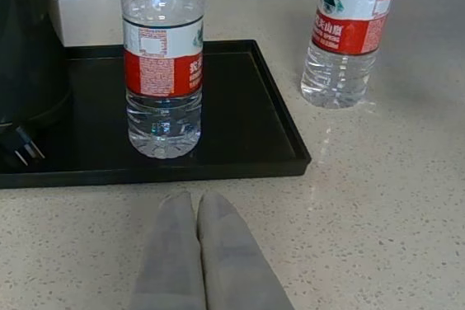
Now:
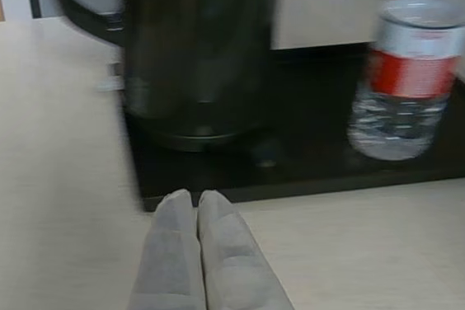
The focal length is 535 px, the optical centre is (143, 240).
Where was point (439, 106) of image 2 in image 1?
[195, 106]
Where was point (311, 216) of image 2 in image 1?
[53, 207]
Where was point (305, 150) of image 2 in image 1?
[83, 144]
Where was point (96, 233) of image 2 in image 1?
out of view
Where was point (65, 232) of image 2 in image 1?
out of view
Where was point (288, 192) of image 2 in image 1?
[41, 183]
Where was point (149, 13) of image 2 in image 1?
out of view
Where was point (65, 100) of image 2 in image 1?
out of view
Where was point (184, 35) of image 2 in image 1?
out of view
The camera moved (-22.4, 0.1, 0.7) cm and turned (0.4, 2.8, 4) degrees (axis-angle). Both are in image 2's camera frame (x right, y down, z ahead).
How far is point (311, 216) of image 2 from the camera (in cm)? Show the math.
Match in image 1: (53, 207)
Lens distortion: small
Corrected for the turn = (53, 207) rotated by (-0.4, -2.8, -4) degrees = (24, 218)
Disparity in x = 24 - 311 = -287 px
Pixels from centre = 24 - 143 = -119 px
Depth = (focal length · move right - pixels from centre · move ahead) / disparity = (535 · (-22.4) - (-119) · 0.7) / (-287) = (-11984 - (-83.3)) / (-287) = -11900.7 / (-287) = 41.5 cm
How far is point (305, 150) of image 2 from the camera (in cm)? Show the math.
Match in image 1: (83, 144)
Lens distortion: small
Corrected for the turn = (83, 144) rotated by (-0.4, -2.8, -4) degrees = (50, 153)
Disparity in x = 50 - 305 = -255 px
Pixels from centre = 50 - 143 = -93 px
Depth = (focal length · move right - pixels from centre · move ahead) / disparity = (535 · (-22.4) - (-93) · 0.7) / (-255) = (-11984 - (-65.1)) / (-255) = -11918.9 / (-255) = 46.7 cm
